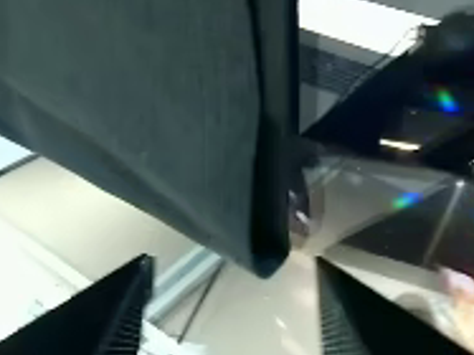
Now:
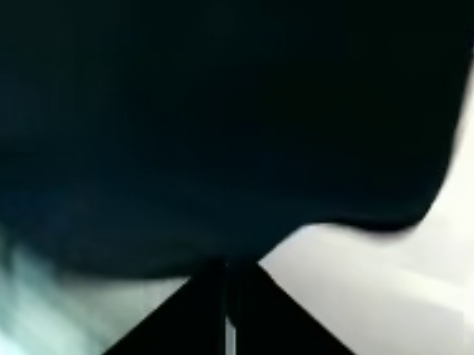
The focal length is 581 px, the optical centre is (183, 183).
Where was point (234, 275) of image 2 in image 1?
on the gripper
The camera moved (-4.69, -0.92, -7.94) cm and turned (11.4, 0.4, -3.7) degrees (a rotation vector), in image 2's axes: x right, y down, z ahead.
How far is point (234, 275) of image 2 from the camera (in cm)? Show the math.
In image 1: it moves with the camera, so can't triangulate
Estimated depth ≈ 15.1 cm
